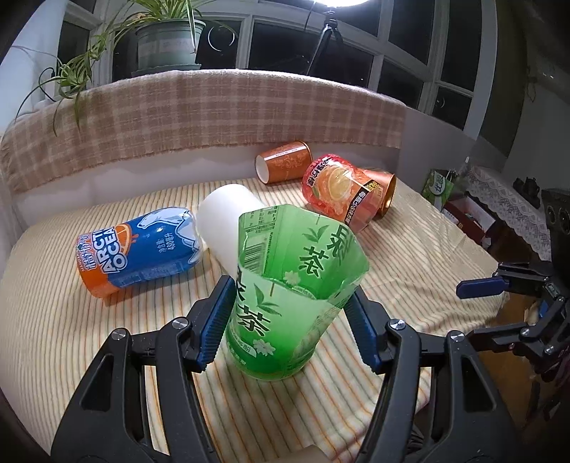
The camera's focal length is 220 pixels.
1. Figure out the depth difference between the surface at column 195, row 177 and the closer surface at column 142, row 79
The surface at column 195, row 177 sits 14.1 centimetres further back.
2. Figure out the depth difference between the surface at column 151, row 231 and the closer surface at column 330, row 263
The surface at column 151, row 231 sits 4.2 centimetres further back.
3. Figure out the depth difference between the surface at column 100, row 180 and the closer surface at column 270, row 409
The surface at column 100, row 180 sits 15.0 centimetres further back.
4. What's the depth of the surface at column 444, row 272 in this frame?
Looks like 25.1 centimetres.
5. Measure the surface at column 444, row 272 to the surface at column 330, row 263, straight line.
It comes to 24.4 centimetres.
6. The surface at column 100, row 180 from the surface at column 270, row 409, distance?
I'd say 40.1 centimetres.
